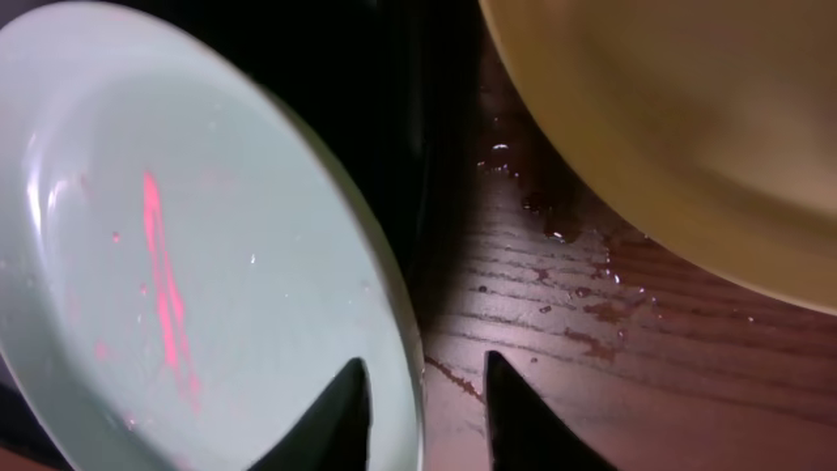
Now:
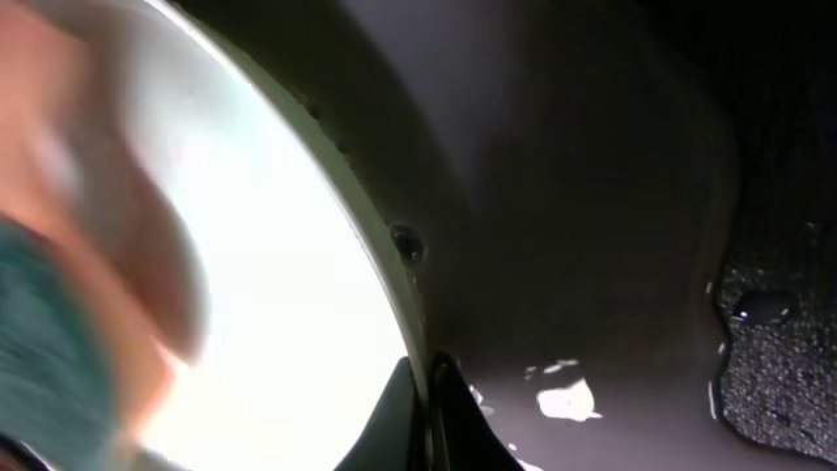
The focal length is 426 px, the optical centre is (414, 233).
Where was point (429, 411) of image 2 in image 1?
on the gripper
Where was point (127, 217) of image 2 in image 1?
out of view
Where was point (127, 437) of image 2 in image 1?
out of view
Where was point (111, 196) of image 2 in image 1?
out of view
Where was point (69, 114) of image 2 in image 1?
out of view
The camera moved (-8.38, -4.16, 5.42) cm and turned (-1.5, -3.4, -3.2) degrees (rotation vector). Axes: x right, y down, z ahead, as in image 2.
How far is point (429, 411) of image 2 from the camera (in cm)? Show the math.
Same point in image 1: it moves with the camera, so can't triangulate
Depth by eye: about 7.8 cm
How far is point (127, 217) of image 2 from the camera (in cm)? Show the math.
Same point in image 1: out of view, so can't triangulate
Depth by eye: about 11.9 cm
